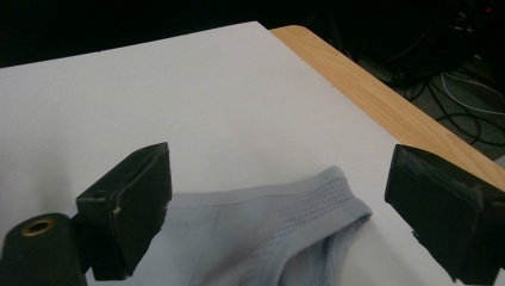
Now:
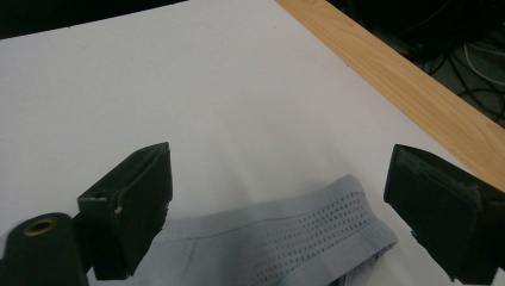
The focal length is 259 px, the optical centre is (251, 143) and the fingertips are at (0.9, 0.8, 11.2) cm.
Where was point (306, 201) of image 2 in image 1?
[302, 185]
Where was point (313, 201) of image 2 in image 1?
[307, 184]
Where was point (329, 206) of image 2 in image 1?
[319, 188]
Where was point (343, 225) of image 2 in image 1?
[330, 201]
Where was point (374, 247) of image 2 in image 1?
[353, 216]
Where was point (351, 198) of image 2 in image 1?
[336, 182]
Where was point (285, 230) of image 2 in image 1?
[286, 204]
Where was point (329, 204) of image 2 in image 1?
[319, 186]
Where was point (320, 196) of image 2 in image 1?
[313, 181]
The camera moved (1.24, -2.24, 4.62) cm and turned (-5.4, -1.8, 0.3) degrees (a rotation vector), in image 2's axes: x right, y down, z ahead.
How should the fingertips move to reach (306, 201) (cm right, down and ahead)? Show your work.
In image 1: (302, 185)
Lens distortion: small
Without the rotation = (302, 185) rotated by (5.4, 1.8, -0.3) degrees = (310, 160)
Shift in y = 160 − 201 = -41 px
Pixels from centre = 160 − 143 = 17 px
Depth = (focal length × move down − pixels from centre × move ahead) / shift = (259 × (-2.24) − 17 × 4.62) / (-41) = (-580.16 − 78.54) / (-41) = -658.7 / (-41) = 16.1 cm
Right of the camera = (x − centre x) × depth / focal length = (306 − 251) × 16.1 / 259 = 3.4 cm
Down from the camera = (y − centre y) × depth / focal length = (201 − 143) × 16.1 / 259 = 3.6 cm
Offset = (right, down, depth) − fingertips = (3.4, 3.6, 16.1) − (0.9, 0.8, 11.2) = (2.5, 2.8, 4.9) cm
Would closing now pinch that exact spot? no
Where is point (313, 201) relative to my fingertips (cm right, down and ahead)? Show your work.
In image 1: (307, 184)
Lens distortion: small
Without the rotation = (307, 184) rotated by (5.4, 1.8, -0.3) degrees = (315, 159)
Shift in y = 159 − 201 = -42 px
Pixels from centre = 159 − 143 = 16 px
Depth = (focal length × move down − pixels from centre × move ahead) / shift = (259 × (-2.24) − 16 × 4.62) / (-42) = (-580.16 − 73.92) / (-42) = -654.08 / (-42) = 15.6 cm
Right of the camera = (x − centre x) × depth / focal length = (313 − 251) × 15.6 / 259 = 3.7 cm
Down from the camera = (y − centre y) × depth / focal length = (201 − 143) × 15.6 / 259 = 3.5 cm
Offset = (right, down, depth) − fingertips = (3.7, 3.5, 15.6) − (0.9, 0.8, 11.2) = (2.8, 2.7, 4.4) cm
Would closing now pinch that exact spot? no
